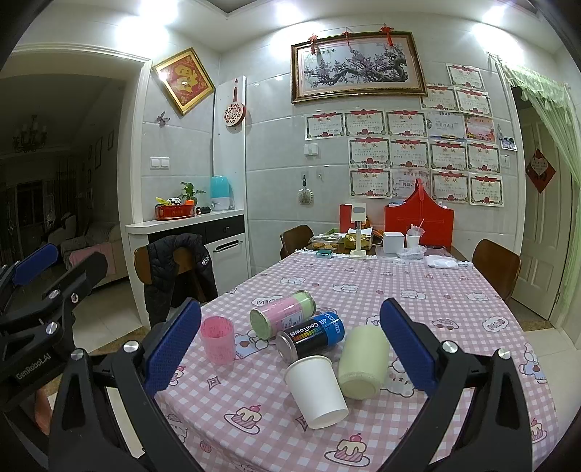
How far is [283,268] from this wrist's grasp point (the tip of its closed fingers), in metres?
0.71

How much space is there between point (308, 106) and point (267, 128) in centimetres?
36.5

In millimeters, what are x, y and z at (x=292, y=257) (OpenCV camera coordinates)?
(9, 90, 954)

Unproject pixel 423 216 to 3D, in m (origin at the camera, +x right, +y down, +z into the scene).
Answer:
(0.719, -0.106, 1.054)

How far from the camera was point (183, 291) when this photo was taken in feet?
3.88

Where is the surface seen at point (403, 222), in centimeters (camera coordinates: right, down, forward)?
(62.3, -7.8, 111.6)

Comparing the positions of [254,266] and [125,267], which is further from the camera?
[125,267]

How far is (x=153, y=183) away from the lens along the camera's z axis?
4.318 feet

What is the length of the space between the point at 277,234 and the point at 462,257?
1.27 m

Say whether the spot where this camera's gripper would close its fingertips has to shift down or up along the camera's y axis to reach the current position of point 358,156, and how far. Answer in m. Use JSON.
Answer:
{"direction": "up", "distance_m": 0.555}

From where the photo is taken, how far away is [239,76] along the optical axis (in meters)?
1.58

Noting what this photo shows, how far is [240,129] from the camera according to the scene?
164.6 cm

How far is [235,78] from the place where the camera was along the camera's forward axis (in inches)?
61.50

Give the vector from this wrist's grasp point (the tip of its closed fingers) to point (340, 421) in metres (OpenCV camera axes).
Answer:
(0.066, 0.210, 0.088)

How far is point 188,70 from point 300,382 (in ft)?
6.86

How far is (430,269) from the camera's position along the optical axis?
2.424 feet

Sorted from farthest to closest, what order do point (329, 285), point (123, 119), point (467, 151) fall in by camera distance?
point (123, 119) → point (467, 151) → point (329, 285)

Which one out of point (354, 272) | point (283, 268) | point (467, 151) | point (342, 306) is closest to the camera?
point (342, 306)

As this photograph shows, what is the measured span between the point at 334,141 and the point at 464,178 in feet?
2.95

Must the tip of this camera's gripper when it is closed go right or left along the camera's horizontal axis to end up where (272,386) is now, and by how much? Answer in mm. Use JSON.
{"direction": "left", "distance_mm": 29}

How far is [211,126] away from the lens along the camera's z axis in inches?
68.60

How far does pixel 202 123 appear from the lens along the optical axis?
1.64 m

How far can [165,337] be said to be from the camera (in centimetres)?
7.5

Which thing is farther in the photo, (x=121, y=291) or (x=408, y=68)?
(x=121, y=291)

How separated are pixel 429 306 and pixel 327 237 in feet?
2.21

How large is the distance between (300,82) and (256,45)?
2.268 ft

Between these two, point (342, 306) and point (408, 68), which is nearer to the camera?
point (342, 306)
